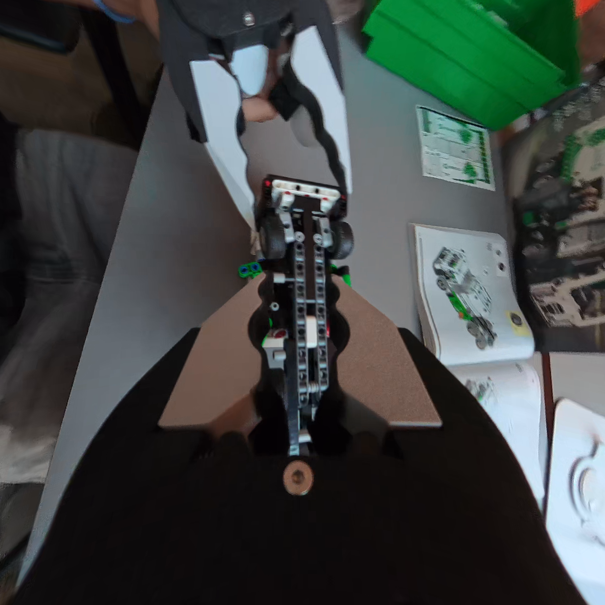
Is the surface at (490, 3) less than 200 mm from the camera?
No
Depth of the surface at (588, 549) from the viewer?
354 mm
Say whether the surface at (72, 224) sits closer to the lens than the surface at (328, 445) does.
No
